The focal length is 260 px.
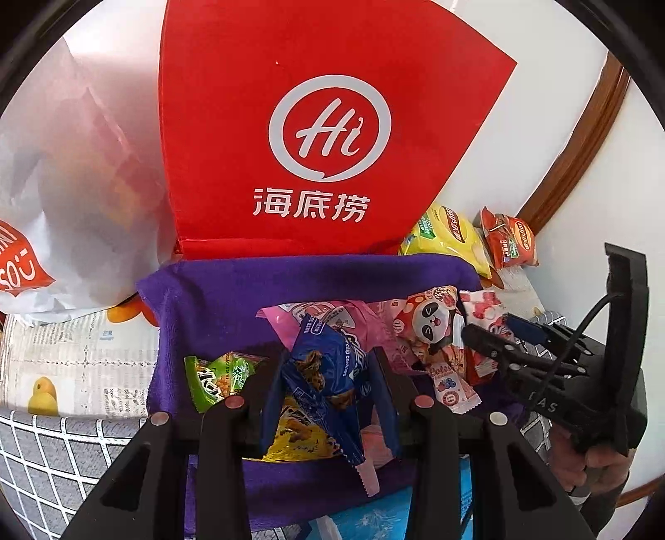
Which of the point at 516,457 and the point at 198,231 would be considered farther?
the point at 198,231

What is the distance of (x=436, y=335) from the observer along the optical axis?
0.193 meters

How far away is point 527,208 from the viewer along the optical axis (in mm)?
470

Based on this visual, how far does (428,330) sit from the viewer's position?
197mm

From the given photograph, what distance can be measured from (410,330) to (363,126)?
0.161 metres

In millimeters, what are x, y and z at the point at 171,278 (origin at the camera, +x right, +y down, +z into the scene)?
(-127, -8, 180)

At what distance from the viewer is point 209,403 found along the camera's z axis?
0.507ft

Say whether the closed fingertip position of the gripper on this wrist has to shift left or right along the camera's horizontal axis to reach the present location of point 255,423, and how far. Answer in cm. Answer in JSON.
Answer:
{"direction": "left", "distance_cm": 2.3}

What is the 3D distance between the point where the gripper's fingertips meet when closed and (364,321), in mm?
49

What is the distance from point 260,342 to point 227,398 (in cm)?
13.2

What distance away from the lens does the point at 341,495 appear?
13.6 cm

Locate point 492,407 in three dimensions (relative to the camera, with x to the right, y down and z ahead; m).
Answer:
(0.180, 0.130, 0.216)

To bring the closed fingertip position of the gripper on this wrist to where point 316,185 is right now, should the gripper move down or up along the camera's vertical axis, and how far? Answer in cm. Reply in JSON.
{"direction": "up", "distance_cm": 11.4}

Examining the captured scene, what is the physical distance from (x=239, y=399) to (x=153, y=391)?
0.115 meters

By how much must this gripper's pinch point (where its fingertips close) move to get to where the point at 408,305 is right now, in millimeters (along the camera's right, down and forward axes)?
(68, -21, 80)

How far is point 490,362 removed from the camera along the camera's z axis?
0.171 meters

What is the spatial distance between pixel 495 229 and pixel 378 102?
39.8 centimetres

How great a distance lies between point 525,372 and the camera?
112 millimetres

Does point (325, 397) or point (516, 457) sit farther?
point (325, 397)

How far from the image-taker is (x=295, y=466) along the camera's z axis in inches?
6.11

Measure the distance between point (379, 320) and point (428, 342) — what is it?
0.184ft

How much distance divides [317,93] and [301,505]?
0.266m

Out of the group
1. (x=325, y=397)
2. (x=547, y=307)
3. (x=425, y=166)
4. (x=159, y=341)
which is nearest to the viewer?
(x=325, y=397)

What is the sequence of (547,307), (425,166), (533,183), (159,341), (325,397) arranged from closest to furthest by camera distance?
1. (325,397)
2. (159,341)
3. (425,166)
4. (533,183)
5. (547,307)

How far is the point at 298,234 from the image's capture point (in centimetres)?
22.1

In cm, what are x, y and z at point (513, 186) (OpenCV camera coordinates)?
(39.3, -21.8, 40.7)
